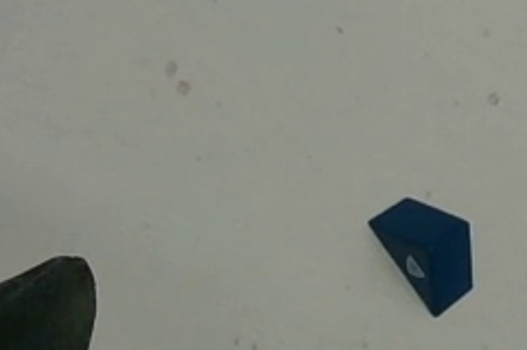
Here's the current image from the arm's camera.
The width across the blue block near [425, 237] works out to 3.9 centimetres.
From where the picture was taken, the blue block near [425, 237] is about 40.1 centimetres away.
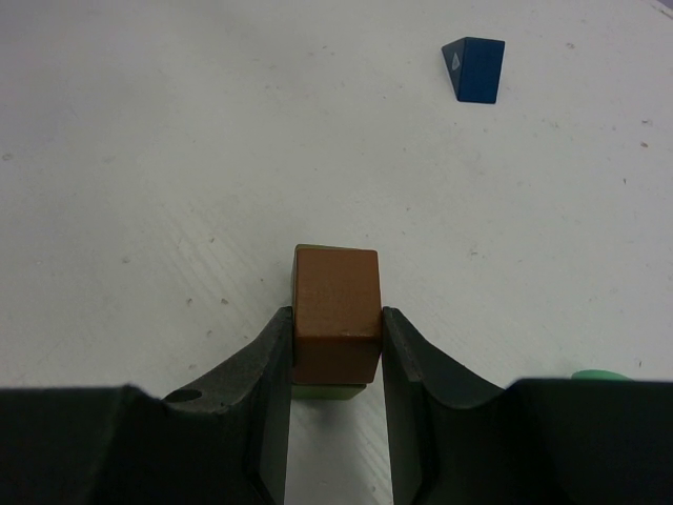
From where the picture was taken, the blue block near [473, 58] is about 28.0 centimetres away.
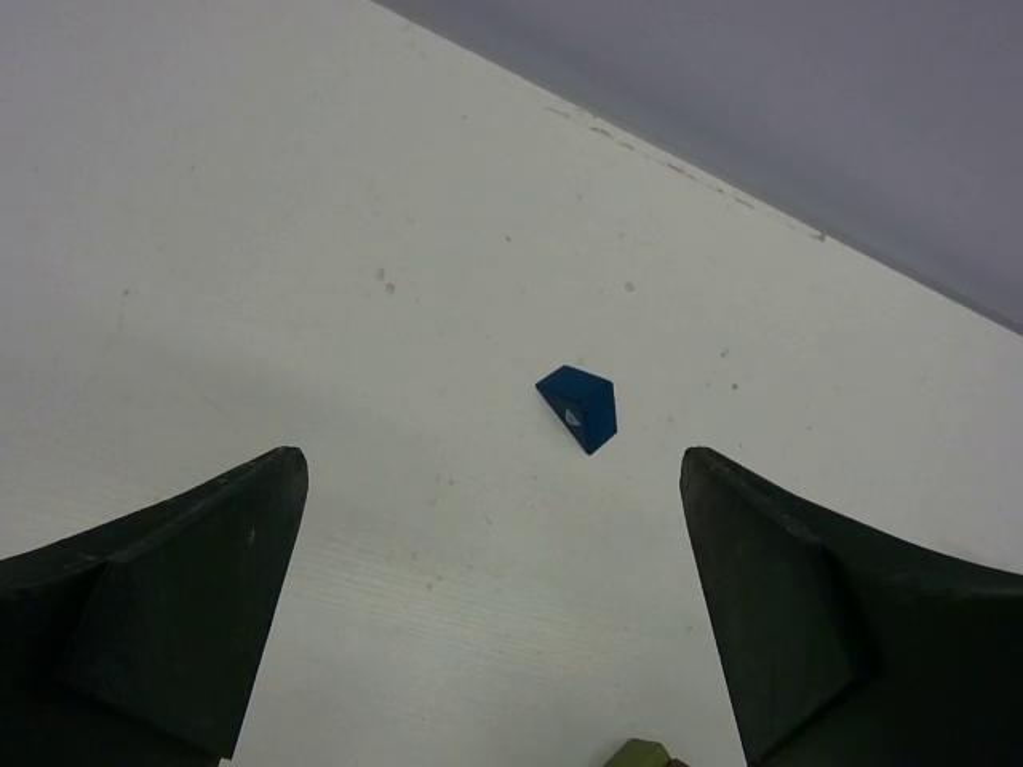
From where the picture was taken, the blue block near [581, 395] is about 38.3 centimetres away.
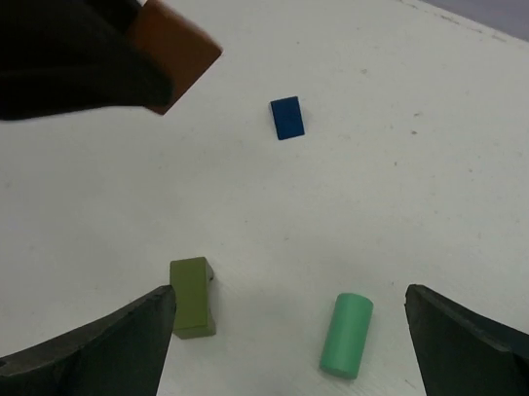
From where the picture was taken, the brown block near [170, 39] is about 18.3 centimetres away.
